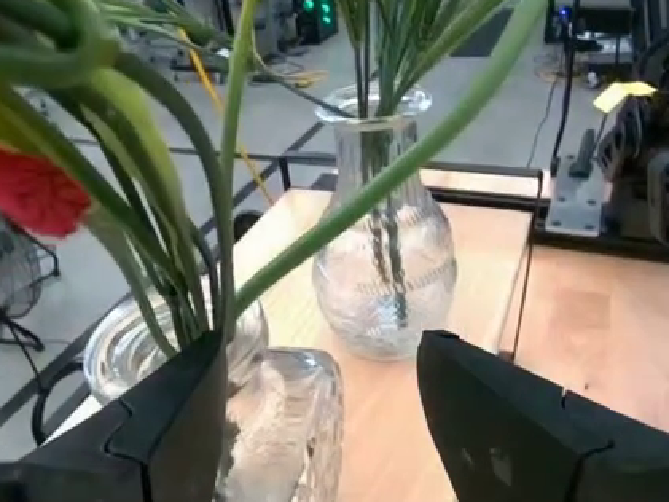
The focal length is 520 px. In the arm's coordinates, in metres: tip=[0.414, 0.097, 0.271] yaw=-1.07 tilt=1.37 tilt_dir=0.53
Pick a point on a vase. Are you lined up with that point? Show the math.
Vase: at (384, 268)
Spot straight below the gripper: (331, 461)
Offset right in the image ≈ 0.034 m
Offset up in the image ≈ 0.117 m
Image right, in the arm's axes = (cos(yaw), sin(yaw)) = (cos(-1.07), sin(-1.07)) = (0.480, -0.877)
Image up, in the arm's axes = (-sin(yaw), cos(yaw)) = (0.877, 0.480)
Move = offset right * image right + offset up * image up = 0.034 * (0.480, -0.877) + 0.117 * (0.877, 0.480) = (0.119, 0.026) m
Goal = tip + move = (0.414, 0.097) + (0.119, 0.026) = (0.533, 0.123) m
Distance to move = sqrt(0.119^2 + 0.026^2) = 0.122 m
Lined up (within 0.02 m)? 0.122 >= 0.02, so no
